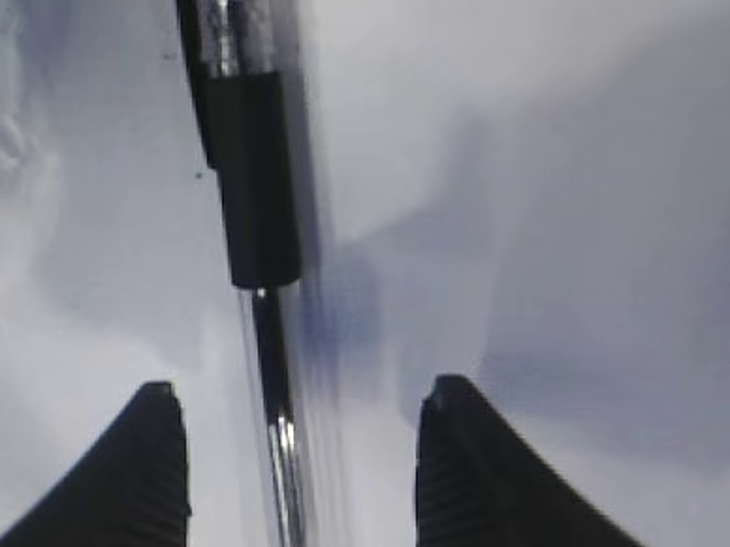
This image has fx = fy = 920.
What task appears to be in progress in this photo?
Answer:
The gripper appears to be positioned to pick up a pen.
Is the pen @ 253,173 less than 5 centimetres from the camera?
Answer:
No.
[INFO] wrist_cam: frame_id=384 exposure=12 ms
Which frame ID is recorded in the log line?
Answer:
384
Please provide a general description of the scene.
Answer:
A pen with a clear barrel and black parts lies on a pale, whitish surface marked by soft bluish-grey shadows. Two dark, ridged gripper fingers enter from the bottom edge, one on either side of the pen. The image is somewhat blurry.
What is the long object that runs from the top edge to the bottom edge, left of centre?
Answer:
A clear and black pen
